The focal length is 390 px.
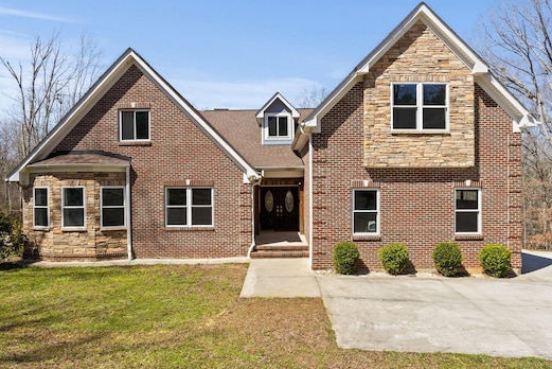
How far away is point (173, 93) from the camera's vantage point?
47.5ft

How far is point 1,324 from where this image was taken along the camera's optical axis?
796 centimetres

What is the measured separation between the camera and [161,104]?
14643 millimetres

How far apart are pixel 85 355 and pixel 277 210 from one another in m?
13.6

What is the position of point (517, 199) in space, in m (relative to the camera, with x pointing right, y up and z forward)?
(7.53, -0.48, 12.35)

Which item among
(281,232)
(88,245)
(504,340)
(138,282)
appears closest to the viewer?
(504,340)

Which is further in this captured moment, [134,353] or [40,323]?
[40,323]

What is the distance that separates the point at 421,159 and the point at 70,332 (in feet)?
33.5

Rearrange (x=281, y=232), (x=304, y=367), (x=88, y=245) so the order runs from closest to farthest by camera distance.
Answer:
(x=304, y=367), (x=88, y=245), (x=281, y=232)

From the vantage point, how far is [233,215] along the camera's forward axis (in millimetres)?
14587

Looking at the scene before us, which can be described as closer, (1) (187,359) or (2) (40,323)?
(1) (187,359)

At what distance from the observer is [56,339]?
7084 mm

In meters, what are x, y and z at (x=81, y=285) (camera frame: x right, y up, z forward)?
(-5.45, -2.83, 10.99)

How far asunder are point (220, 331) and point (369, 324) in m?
2.91

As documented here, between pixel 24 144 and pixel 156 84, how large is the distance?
75.0ft

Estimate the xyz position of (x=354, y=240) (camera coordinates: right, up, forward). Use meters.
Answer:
(2.47, -1.75, 12.44)

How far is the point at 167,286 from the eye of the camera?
35.1ft

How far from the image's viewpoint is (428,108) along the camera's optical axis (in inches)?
478

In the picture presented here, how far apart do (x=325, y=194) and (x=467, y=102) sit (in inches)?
202

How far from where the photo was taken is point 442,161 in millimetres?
12120

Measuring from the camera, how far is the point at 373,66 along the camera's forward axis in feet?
39.8

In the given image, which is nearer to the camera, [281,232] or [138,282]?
[138,282]

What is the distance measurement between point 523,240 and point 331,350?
29.2 meters
